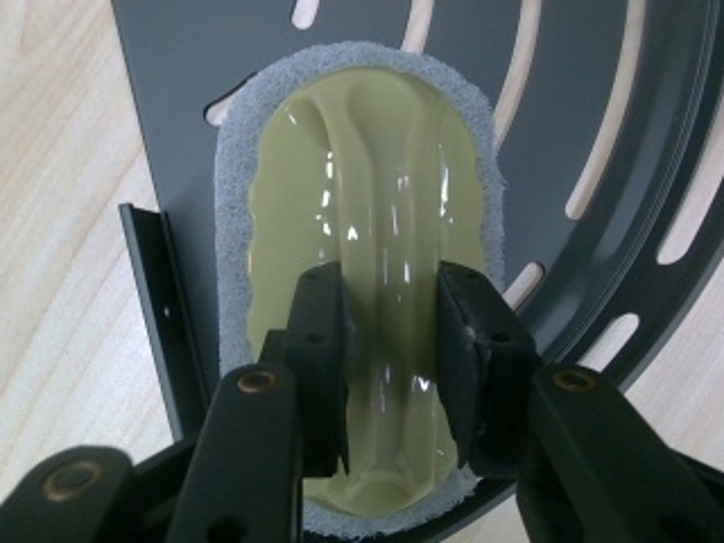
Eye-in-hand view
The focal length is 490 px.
<question>depth of pixel x=664, y=369
Roughly is fine. Spell it out.</question>
<answer>twenty centimetres</answer>
<question>Report the depth value at the glossy yellow-green handle at pixel x=360, y=204. Roughly is fine. Spell it out.</question>
<answer>ten centimetres</answer>
<question>Pixel x=562, y=216 — depth? Roughly is fine. Spell it out.</question>
<answer>nineteen centimetres</answer>
<question>Is pixel x=650, y=200 or is pixel x=288, y=378 the farther one from the camera?</question>
<answer>pixel x=650, y=200</answer>
<question>Let me know the depth of pixel x=182, y=37. Roughly is fine. Spell it out.</question>
<answer>sixteen centimetres</answer>
<question>how far apart pixel x=664, y=369 and the glossy yellow-green handle at pixel x=360, y=204
Roughly is fine. Spell it out.</question>
<answer>sixteen centimetres</answer>
<question>I want to know how far pixel x=602, y=98 is from the camera. Roughly is fine. Spell it out.</question>
<answer>nineteen centimetres</answer>
